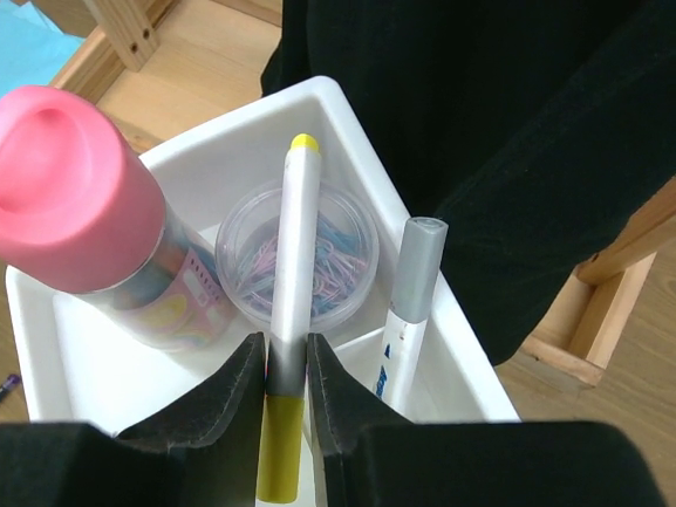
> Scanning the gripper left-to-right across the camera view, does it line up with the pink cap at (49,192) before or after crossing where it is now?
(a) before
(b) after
(a)
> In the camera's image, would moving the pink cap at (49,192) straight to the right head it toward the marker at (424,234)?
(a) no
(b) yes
(b)
